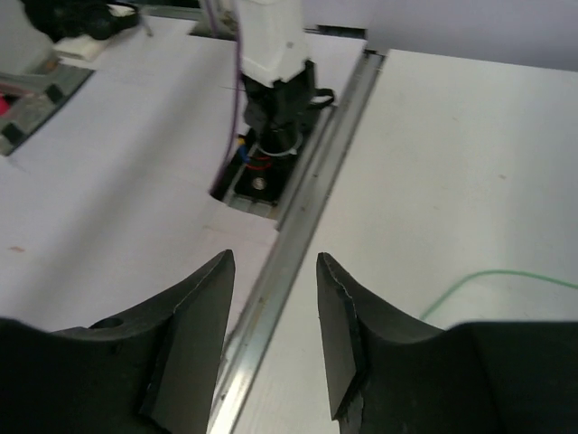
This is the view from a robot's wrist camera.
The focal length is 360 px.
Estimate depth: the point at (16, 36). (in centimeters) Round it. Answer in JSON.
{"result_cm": 73}
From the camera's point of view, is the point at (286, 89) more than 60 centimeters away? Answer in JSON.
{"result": false}
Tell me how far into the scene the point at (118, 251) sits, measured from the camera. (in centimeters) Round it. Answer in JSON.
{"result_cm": 47}
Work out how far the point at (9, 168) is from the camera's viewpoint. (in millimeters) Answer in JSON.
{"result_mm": 581}
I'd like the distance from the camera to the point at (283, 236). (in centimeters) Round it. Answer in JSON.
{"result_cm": 46}
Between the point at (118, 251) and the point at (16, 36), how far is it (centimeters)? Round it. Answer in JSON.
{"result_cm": 61}
